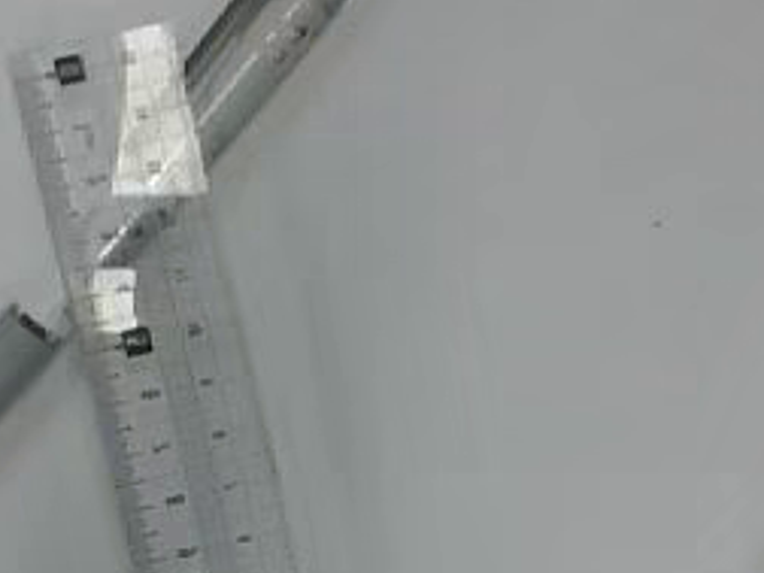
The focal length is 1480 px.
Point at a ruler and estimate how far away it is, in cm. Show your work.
Pixel: (104, 104)
Opposite edges: (115, 477), (268, 441)
Apparent span = sqrt((268 - 115)^2 + (477 - 441)^2) = 157 px
Real span: about 3.0 cm
Distance from the camera = focal length * real span / apparent span = 1480 * 3.0 / 157 = 28.3 cm
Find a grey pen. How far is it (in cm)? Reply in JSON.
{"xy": [280, 13], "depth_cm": 27.0}
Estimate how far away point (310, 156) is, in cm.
28.1
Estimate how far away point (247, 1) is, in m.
0.272
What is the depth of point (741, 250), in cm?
28.9
